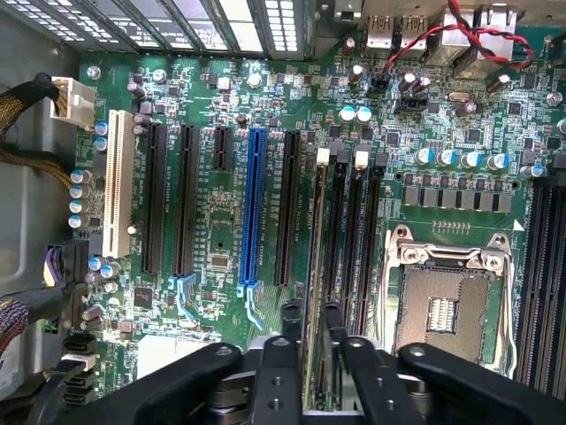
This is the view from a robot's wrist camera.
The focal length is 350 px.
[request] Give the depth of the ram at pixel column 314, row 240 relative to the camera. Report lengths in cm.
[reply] It's about 20.7 centimeters away.
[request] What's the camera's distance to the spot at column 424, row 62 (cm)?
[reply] Roughly 19.7 centimeters from the viewpoint.
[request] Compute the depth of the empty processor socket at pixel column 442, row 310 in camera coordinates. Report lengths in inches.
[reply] Maybe 8.0 inches.
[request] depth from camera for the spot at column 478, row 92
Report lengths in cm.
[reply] Close to 19.8 centimeters.
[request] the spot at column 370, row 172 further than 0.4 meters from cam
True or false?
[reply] false
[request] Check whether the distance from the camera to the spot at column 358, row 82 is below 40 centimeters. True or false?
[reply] true
